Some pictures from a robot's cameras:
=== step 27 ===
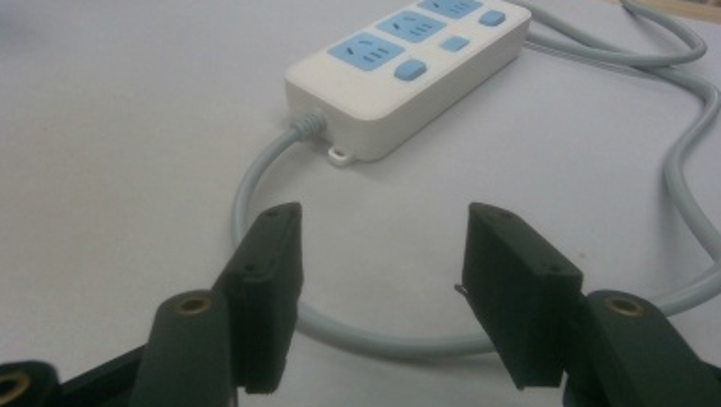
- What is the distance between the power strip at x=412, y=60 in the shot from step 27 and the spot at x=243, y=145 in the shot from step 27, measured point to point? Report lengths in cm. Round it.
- 11cm.
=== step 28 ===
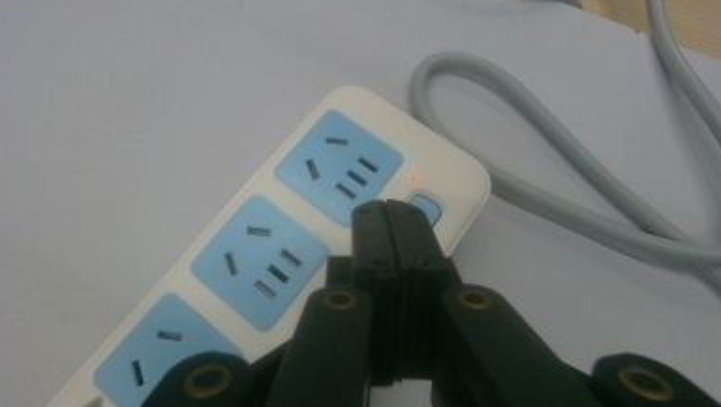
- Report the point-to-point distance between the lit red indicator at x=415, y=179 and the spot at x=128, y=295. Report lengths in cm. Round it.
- 12cm.
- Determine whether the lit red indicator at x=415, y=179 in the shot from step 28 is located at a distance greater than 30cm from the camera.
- No.
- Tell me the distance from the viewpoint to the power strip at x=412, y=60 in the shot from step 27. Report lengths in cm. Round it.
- 23cm.
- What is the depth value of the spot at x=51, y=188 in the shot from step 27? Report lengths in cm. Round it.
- 20cm.
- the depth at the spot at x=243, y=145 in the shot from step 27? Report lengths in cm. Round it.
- 23cm.
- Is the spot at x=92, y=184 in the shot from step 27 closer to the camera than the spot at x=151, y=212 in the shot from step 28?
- No.
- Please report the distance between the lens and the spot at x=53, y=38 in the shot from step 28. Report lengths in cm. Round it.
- 19cm.
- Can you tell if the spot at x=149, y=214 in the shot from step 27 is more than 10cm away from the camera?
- Yes.
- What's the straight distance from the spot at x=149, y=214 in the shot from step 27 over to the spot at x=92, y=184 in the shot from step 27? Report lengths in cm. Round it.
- 4cm.
